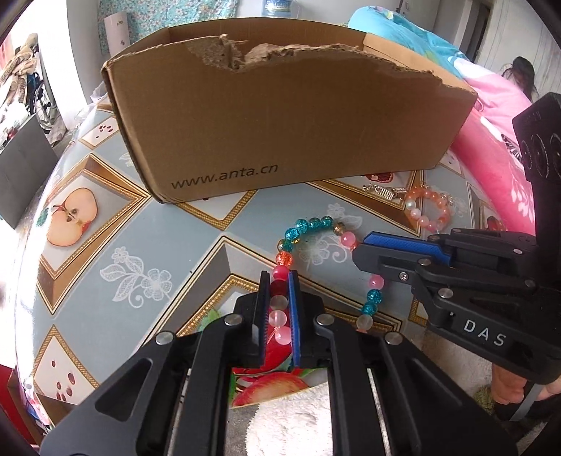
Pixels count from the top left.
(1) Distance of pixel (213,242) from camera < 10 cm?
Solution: no
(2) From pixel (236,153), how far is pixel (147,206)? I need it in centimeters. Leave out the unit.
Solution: 8.4
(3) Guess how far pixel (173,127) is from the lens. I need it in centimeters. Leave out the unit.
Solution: 10.2
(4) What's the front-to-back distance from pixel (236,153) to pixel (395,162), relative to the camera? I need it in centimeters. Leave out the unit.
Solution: 5.2
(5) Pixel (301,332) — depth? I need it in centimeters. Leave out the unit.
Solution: 7.2
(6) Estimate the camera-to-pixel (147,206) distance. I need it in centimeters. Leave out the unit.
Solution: 15.2
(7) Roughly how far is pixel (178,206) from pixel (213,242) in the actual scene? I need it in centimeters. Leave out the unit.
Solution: 4.3
